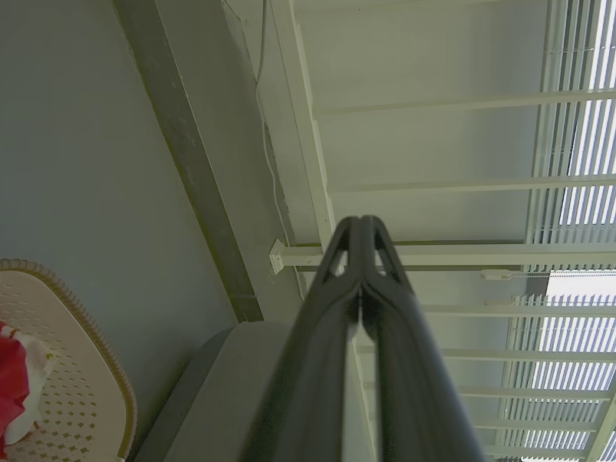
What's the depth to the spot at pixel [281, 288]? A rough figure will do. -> 1.12 metres
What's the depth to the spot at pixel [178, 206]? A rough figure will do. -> 0.78 metres
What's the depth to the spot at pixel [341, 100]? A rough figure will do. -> 0.99 metres
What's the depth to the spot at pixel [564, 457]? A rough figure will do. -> 1.30 metres
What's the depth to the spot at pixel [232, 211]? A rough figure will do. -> 0.85 metres
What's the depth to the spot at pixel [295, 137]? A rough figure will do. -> 1.07 metres
